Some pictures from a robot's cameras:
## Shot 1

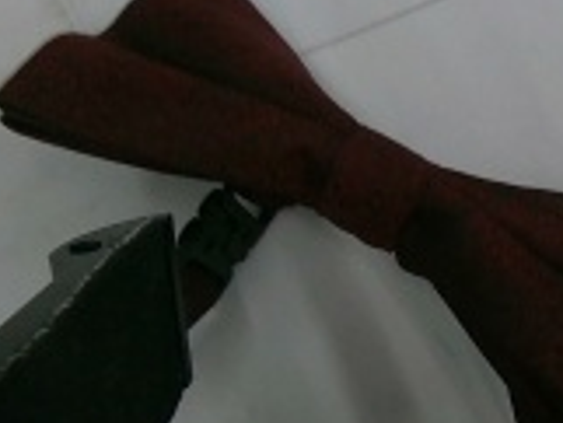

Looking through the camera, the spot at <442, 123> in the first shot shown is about 15.7 centimetres away.
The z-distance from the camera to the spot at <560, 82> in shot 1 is 15.7 centimetres.
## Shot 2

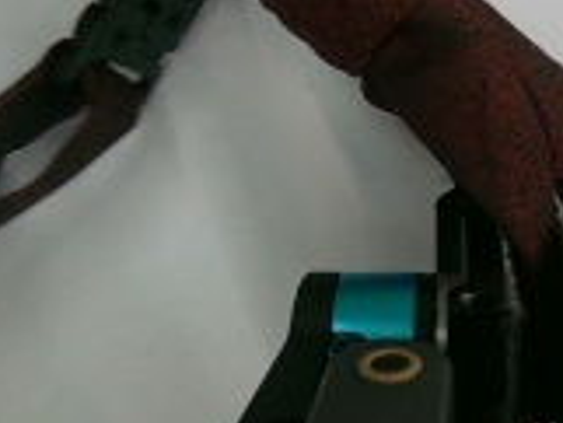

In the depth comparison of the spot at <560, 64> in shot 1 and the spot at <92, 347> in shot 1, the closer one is the spot at <92, 347> in shot 1.
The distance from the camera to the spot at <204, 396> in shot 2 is 11.6 centimetres.
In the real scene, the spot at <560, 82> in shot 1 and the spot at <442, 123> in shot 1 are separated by 2.8 centimetres, point to point.
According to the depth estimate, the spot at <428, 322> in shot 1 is 14.7 centimetres from the camera.
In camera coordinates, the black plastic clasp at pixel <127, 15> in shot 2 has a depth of 11.7 centimetres.
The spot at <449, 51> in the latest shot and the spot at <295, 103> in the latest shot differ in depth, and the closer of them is the spot at <449, 51> in the latest shot.
